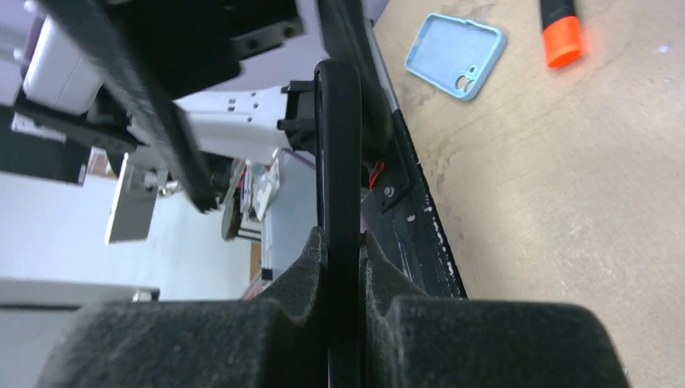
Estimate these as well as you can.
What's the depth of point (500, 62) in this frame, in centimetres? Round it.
~35 cm
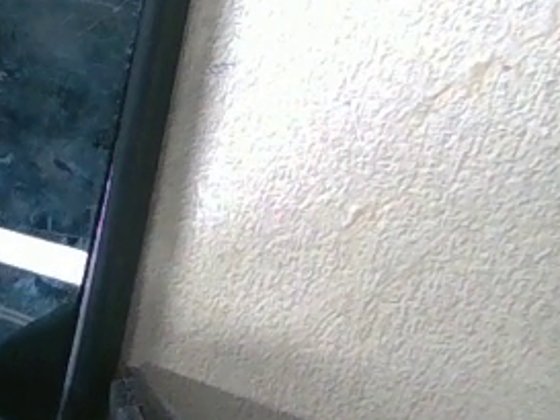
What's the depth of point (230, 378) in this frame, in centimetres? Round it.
~14 cm
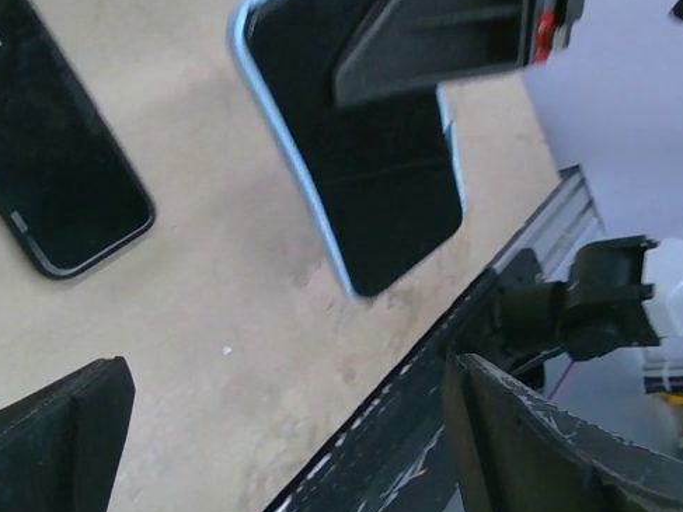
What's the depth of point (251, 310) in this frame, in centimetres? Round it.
~39 cm
